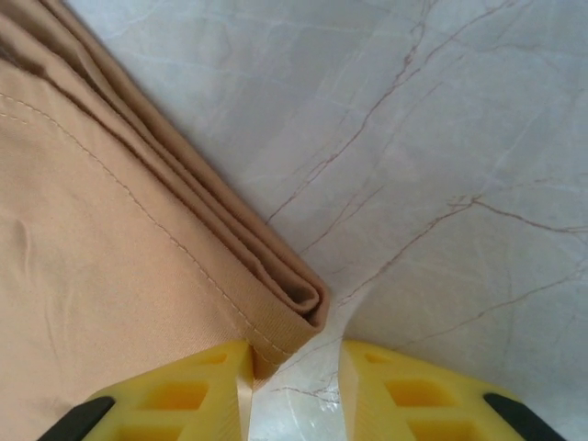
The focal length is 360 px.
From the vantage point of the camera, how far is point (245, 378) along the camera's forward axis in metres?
0.082

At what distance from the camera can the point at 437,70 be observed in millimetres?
64

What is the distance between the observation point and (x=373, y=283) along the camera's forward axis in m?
0.083

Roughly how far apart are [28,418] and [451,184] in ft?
0.674

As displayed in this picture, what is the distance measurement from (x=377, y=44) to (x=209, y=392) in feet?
0.233

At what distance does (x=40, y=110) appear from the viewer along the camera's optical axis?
0.326ft

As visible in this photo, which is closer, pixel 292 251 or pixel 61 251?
pixel 292 251

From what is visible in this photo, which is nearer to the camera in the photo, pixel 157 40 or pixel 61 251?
pixel 157 40

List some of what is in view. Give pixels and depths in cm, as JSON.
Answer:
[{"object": "folded tan hem", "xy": [111, 231], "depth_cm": 10.7}]

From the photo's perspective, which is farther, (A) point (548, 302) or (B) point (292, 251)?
(B) point (292, 251)

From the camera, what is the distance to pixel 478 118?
64 mm

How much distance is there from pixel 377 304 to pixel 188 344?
0.187 ft

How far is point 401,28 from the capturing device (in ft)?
0.212

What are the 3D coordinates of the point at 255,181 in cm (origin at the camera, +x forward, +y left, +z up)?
(8.7, 0.8, 1.0)

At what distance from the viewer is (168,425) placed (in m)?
0.058

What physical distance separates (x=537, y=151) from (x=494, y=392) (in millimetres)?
43

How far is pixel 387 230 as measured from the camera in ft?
0.254

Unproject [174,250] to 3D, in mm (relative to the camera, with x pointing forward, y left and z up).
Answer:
(97, 31, -8)
